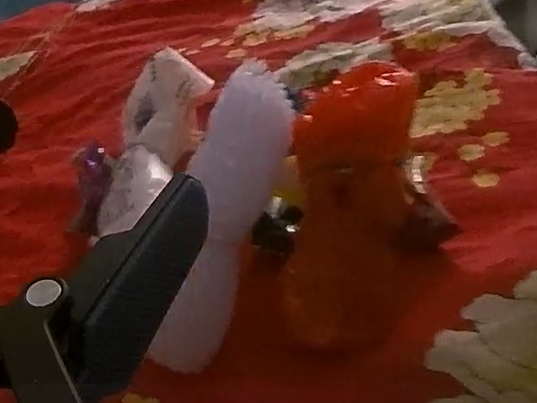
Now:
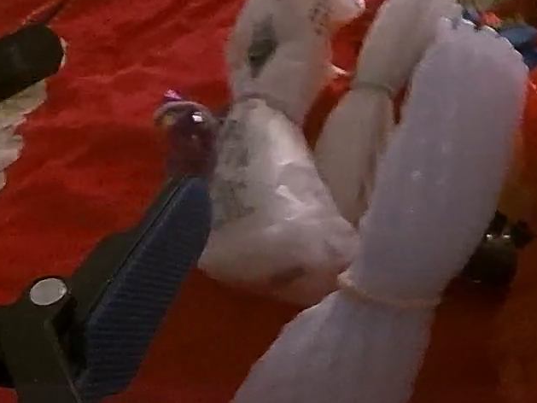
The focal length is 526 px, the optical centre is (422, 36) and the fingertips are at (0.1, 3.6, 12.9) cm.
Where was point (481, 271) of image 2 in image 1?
[281, 249]
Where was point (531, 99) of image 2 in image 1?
[297, 126]
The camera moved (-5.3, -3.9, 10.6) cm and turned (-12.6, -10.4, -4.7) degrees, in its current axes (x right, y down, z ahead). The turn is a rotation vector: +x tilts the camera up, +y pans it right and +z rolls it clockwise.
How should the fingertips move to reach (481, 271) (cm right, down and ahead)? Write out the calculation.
Same point in image 1: (281, 249)
Lens distortion: significant, but it mostly cancels in the depth
With the camera's turn undone = (281, 249) rotated by (12.6, 10.4, 4.7) degrees = (374, 112)
Shift in y = 112 - 271 = -159 px
Pixels from centre = 112 - 36 = 76 px
Depth = (focal length · move down - pixels from centre · move ahead) / shift = (526 · (-3.9) - 76 · 10.6) / (-159) = (-2051.4 - 805.6) / (-159) = -2857 / (-159) = 18.0 cm
Right of the camera ≈ 2.2 cm
Down from the camera ≈ 8.7 cm
From the fingertips = (right, down, depth) - fingertips = (2.2, 8.7, 18.0) - (0.1, 3.6, 12.9) = (2.1, 5.1, 5.1) cm
Would the fingertips close on that exact spot? no
